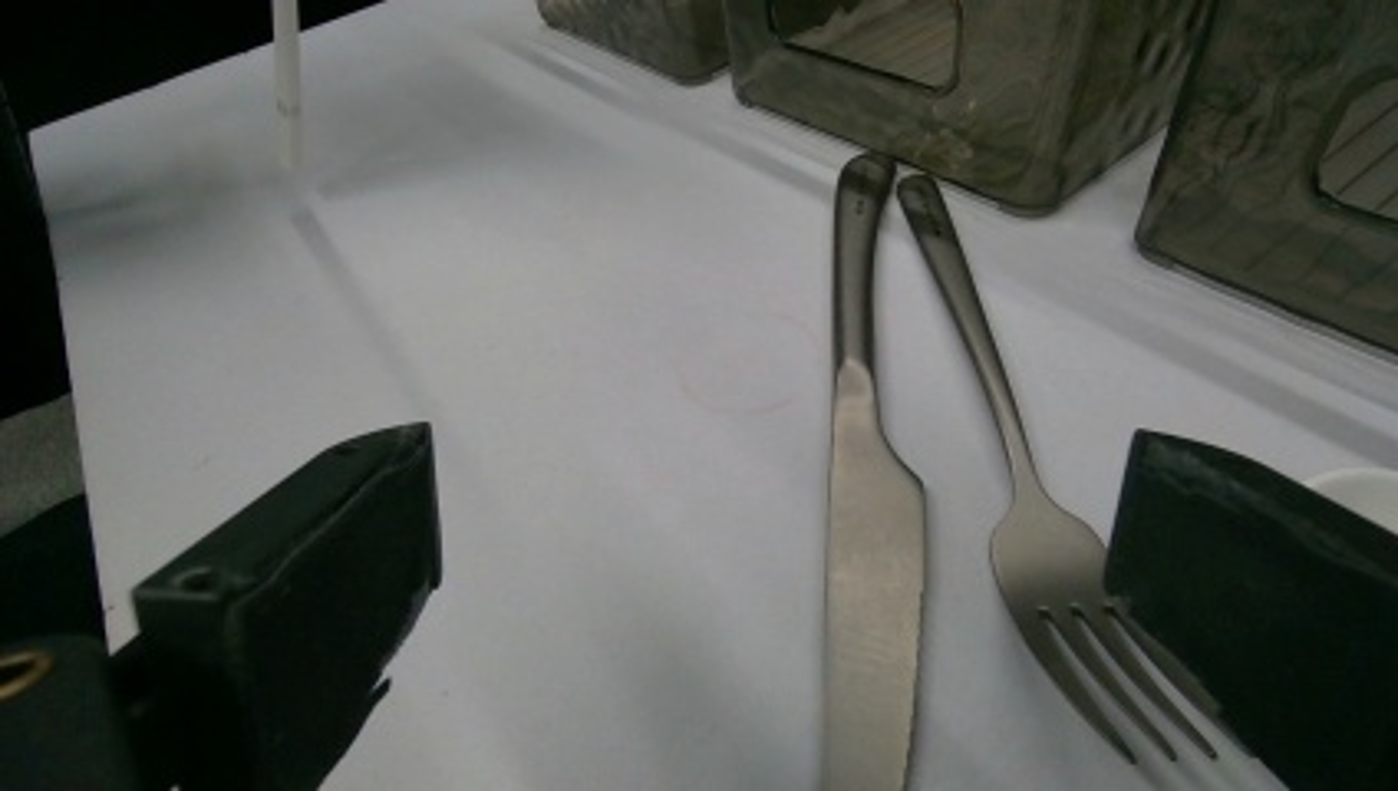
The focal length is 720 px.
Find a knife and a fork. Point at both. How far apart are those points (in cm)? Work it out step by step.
Knife: at (875, 538), depth: about 15.5 cm
Fork: at (1046, 548), depth: about 14.7 cm
Difference in the image plane: about 3.3 cm
Depth difference = 15.5 - 14.7 = 0.8 cm
Straight-line distance = sqrt(difference in the image plane^2 + depth difference^2) = sqrt(3.3^2 + 0.8^2) = 3.4 cm
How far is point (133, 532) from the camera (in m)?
0.197
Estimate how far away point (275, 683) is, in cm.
6.0
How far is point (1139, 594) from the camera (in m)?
0.078
